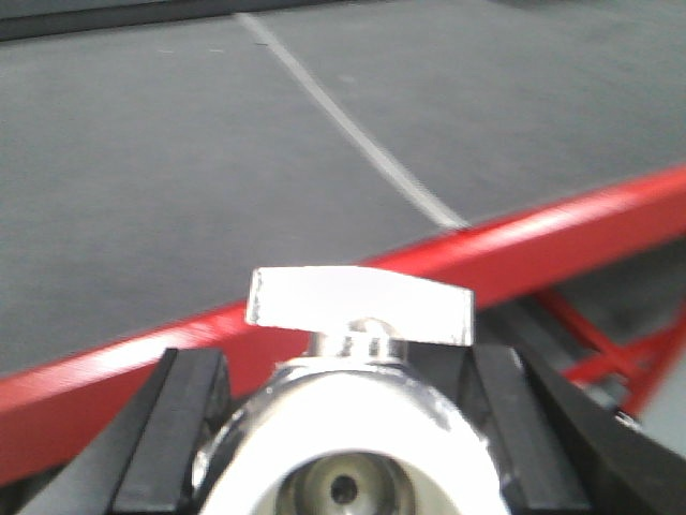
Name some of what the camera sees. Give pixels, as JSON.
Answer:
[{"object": "red frame rail", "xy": [557, 241]}]

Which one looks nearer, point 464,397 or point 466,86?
point 464,397

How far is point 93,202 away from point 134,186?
2.27 inches

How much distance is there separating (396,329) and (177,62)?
1.01m

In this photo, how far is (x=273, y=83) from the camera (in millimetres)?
925

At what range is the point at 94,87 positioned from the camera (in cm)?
90.0

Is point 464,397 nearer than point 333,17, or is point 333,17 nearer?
point 464,397

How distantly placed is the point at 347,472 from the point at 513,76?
872mm

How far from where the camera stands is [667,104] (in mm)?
767

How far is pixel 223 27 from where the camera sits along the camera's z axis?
1.15 metres

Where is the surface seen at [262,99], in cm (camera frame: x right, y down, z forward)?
(-13.1, -23.1, 86.9)

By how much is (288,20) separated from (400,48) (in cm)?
41.6

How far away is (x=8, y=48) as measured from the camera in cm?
105.3

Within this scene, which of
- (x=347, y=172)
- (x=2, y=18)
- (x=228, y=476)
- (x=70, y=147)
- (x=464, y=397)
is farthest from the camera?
(x=2, y=18)

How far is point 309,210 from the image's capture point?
0.58 meters

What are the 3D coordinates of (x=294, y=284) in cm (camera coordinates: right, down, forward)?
(-1.0, 0.9, 11.0)

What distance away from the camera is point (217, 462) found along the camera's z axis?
0.08 m

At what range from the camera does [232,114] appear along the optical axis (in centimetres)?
82.7
